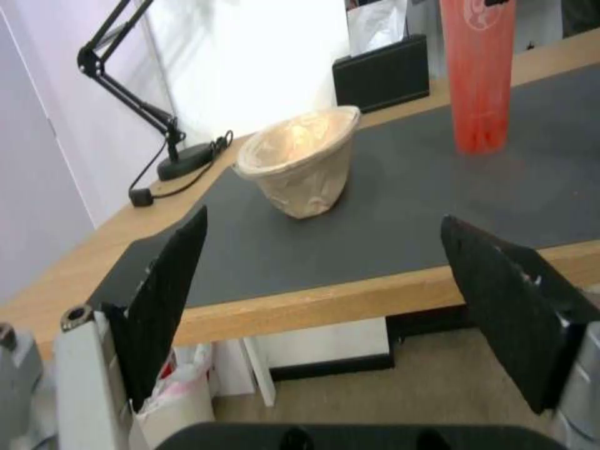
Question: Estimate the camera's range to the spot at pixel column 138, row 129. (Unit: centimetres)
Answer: roughly 89.3 cm

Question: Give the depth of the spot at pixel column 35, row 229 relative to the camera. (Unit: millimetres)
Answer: roughly 843 mm

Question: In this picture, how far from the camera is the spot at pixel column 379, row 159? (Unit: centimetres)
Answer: roughly 43.0 cm

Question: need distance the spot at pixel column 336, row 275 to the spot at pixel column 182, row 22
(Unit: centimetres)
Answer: roughly 78.3 cm

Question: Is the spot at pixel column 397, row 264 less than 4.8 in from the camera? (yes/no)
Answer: no

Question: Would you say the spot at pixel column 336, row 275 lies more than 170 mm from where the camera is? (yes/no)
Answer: yes

